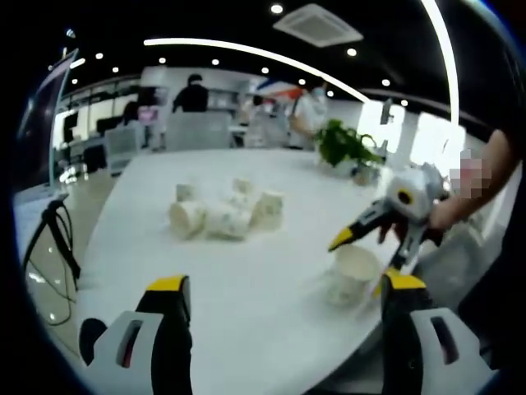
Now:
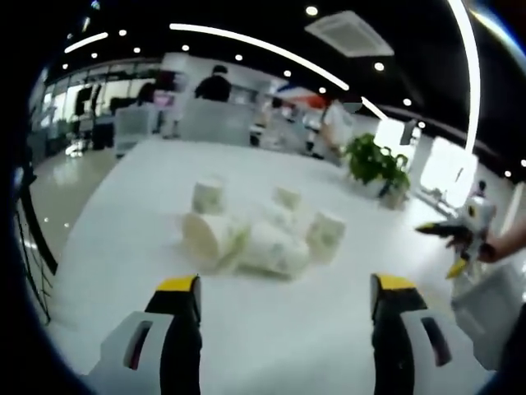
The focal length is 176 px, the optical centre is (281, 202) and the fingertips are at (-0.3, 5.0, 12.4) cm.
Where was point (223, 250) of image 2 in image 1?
[194, 224]
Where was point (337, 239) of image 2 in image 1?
[278, 209]
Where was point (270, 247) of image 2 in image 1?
[222, 217]
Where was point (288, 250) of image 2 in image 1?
[234, 218]
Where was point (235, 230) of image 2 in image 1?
[201, 210]
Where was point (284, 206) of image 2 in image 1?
[239, 191]
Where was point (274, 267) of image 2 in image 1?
[228, 231]
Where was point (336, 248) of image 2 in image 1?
[280, 216]
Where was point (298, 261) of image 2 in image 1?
[242, 225]
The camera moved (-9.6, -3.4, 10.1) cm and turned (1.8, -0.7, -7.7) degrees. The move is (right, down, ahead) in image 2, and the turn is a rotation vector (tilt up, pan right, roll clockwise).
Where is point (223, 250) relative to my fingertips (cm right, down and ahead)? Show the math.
In image 1: (194, 224)
Lens distortion: too large to triangulate
Depth by eye ≈ 20.0 cm
Right of the camera ≈ -7.0 cm
Down from the camera ≈ 5.8 cm
From the fingertips = (right, down, depth) - fingertips = (-7.0, 5.8, 20.0) - (-0.3, 5.0, 12.4) = (-6.7, 0.8, 7.6) cm
Between the fingers? no
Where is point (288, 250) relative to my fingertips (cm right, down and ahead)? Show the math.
In image 1: (234, 218)
Lens distortion: small
Corrected for the turn = (234, 218) rotated by (-1.8, 0.7, 7.7) degrees = (234, 217)
Shift in x = 234 - 288 = -54 px
Pixels from centre = 234 - 281 = -47 px
Depth = (focal length * move right - pixels from centre * move ahead) / shift = (176 * (-9.6) - (-47) * 10.1) / (-54) = (-1689.6 - (-474.7)) / (-54) = -1214.9 / (-54) = 22.5 cm
Right of the camera ≈ 1.0 cm
Down from the camera ≈ 6.3 cm
From the fingertips = (right, down, depth) - fingertips = (1.0, 6.3, 22.5) - (-0.3, 5.0, 12.4) = (1.3, 1.3, 10.1) cm
Between the fingers? no
